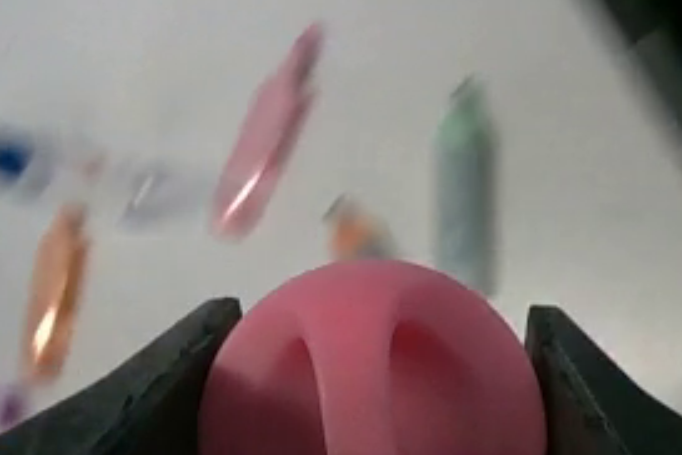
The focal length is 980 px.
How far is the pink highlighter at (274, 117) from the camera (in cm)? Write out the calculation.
Actual size: about 11.9 cm
Opposite edges: (225, 235), (314, 26)
Apparent size = sqrt((314 - 225)^2 + (235 - 26)^2) = 227 px
Distance from the camera = focal length * actual size / apparent size = 980 * 11.9 / 227 = 51.4 cm
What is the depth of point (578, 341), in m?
0.126
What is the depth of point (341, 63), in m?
0.506
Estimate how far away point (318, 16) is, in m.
0.517
